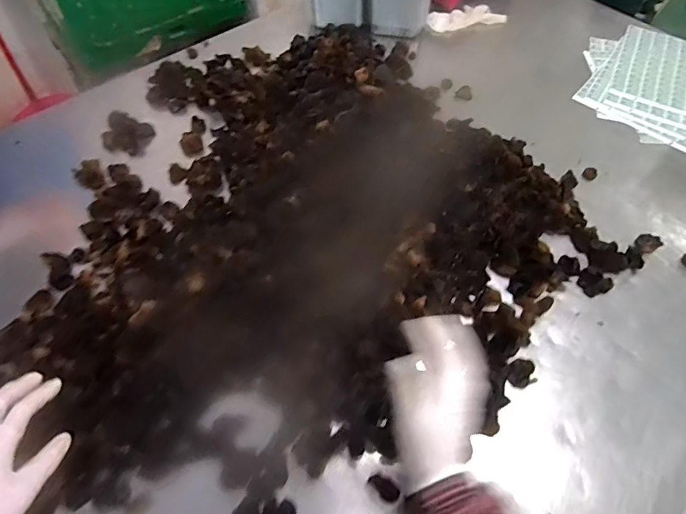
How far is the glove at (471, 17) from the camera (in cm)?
111.1
